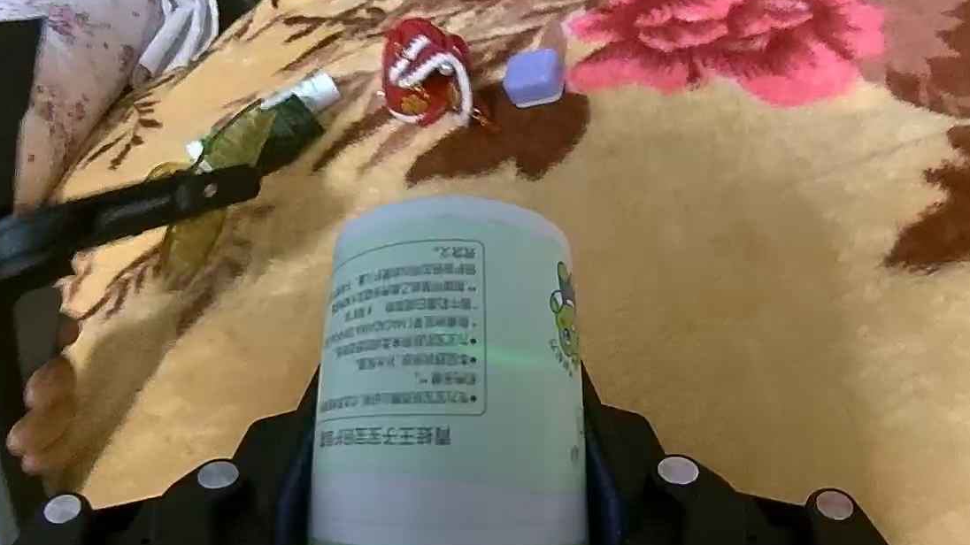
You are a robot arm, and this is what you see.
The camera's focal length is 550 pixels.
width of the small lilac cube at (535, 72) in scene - 35 mm
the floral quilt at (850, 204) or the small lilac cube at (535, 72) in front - the floral quilt
